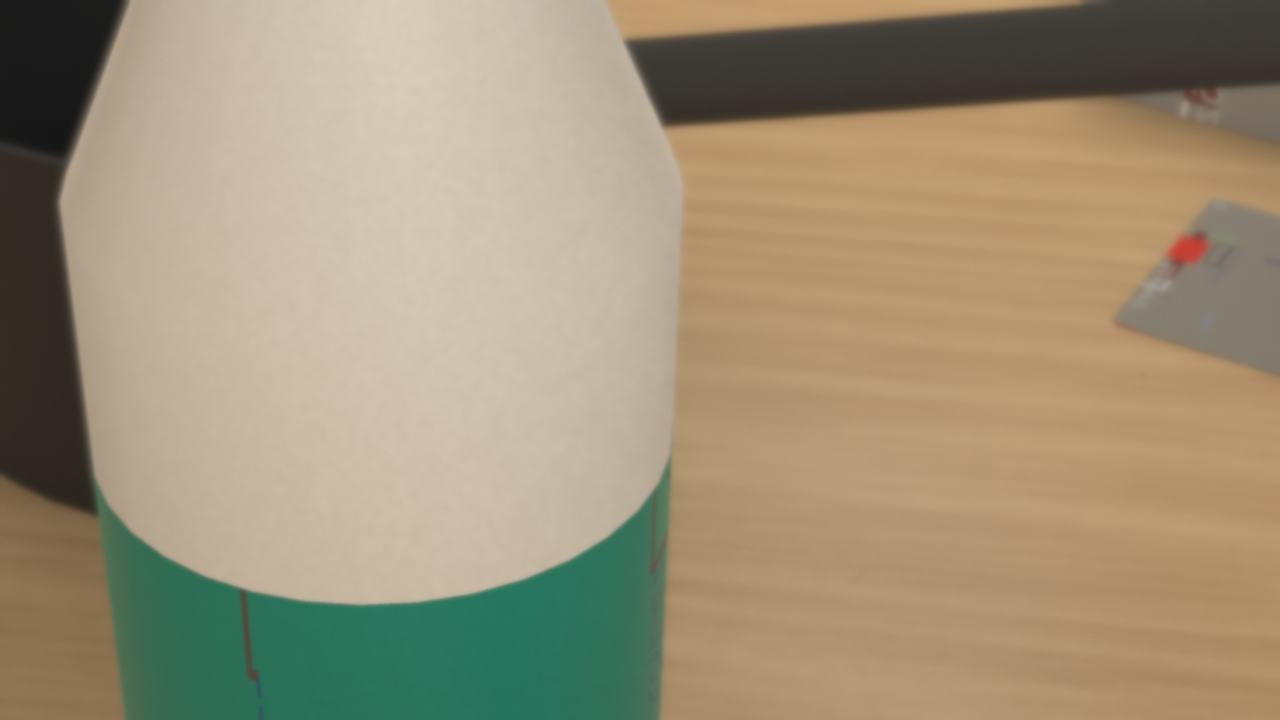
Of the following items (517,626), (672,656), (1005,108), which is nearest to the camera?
(517,626)

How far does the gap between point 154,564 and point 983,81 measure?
0.282 metres

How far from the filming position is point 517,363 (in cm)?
24.9

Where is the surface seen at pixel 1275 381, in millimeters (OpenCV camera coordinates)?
(168, 6, 585)

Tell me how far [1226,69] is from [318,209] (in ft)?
0.995

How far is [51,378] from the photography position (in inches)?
19.76

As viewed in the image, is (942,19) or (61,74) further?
(61,74)

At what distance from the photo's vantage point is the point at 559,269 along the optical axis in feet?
0.815

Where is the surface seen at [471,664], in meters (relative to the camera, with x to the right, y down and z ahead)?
(-0.020, 0.037, 0.269)

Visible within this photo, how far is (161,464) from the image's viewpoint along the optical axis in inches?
10.21

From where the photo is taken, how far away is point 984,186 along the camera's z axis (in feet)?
2.205

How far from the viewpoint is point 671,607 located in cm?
49.9

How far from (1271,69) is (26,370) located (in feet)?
0.941

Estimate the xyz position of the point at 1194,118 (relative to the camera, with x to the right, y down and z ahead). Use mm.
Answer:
(178, -78, 713)

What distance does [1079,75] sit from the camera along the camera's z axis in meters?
0.496

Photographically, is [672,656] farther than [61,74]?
No

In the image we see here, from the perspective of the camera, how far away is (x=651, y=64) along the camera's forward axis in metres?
0.516

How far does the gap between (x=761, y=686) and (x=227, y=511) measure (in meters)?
0.238

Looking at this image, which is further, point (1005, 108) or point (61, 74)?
point (1005, 108)

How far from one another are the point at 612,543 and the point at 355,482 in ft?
0.125

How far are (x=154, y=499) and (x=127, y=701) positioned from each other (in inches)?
1.80

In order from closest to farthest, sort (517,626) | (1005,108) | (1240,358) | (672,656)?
(517,626) → (672,656) → (1240,358) → (1005,108)

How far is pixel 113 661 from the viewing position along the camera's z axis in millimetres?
478
